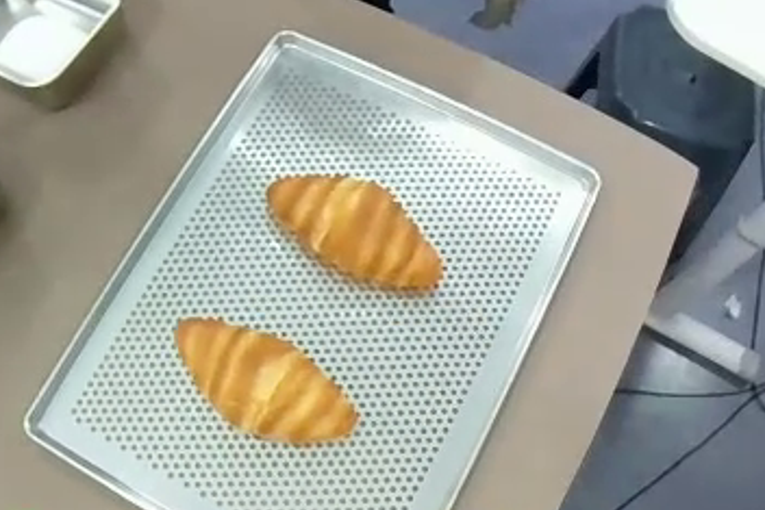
required jaw opening for the golden croissant at column 348, row 220 (centimeters) ... 7.0
required jaw opening for the bread at column 255, row 376 (centimeters) ... 6.6
true length of the golden croissant at column 348, row 220 (centimeters) ... 14.4
